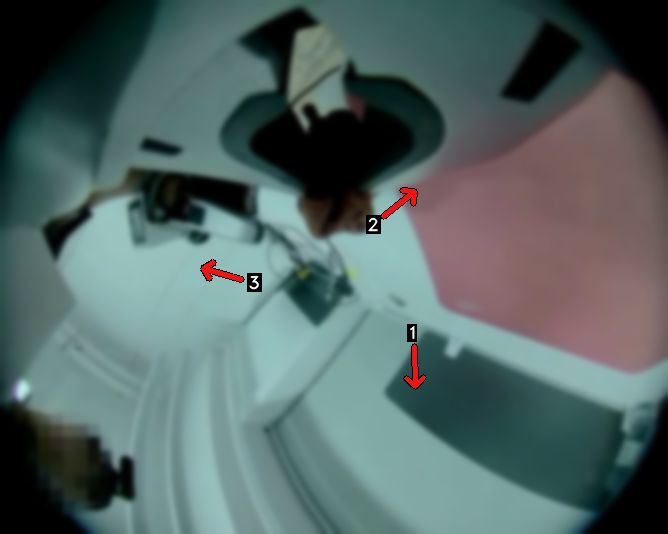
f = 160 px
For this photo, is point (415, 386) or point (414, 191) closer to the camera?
point (414, 191)

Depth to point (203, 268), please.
128.2 cm

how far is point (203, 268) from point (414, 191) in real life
177.0 cm

